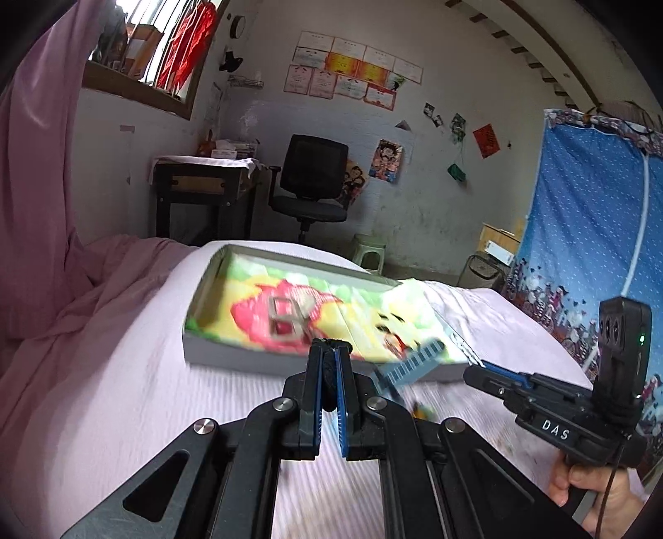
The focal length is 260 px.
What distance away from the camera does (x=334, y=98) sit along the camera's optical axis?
1.70 m

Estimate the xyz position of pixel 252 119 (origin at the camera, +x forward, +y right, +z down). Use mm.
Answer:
(1655, -594, -1355)

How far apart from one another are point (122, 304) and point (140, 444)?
0.43 m

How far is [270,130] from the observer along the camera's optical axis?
5.687 ft

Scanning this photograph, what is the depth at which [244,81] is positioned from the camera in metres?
1.43

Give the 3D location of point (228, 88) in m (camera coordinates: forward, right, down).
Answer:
(1.403, -0.756, -1.547)

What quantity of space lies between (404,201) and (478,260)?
987 mm

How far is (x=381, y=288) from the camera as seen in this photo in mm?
493

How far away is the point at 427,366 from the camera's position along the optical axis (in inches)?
6.42

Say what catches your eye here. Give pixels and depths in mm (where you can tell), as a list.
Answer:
- blue curtain (589, 232)
- blue watch (410, 365): 168 mm
- shallow grey box (232, 355): 196 mm

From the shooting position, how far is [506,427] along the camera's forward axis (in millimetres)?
226

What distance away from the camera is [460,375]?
0.946 ft

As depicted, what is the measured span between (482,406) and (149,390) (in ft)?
1.20

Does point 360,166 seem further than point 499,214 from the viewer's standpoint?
No

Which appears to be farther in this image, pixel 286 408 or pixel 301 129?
pixel 301 129

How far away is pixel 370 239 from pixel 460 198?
1174 mm

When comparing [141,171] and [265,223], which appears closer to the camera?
[141,171]

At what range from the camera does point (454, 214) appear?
2.35 metres
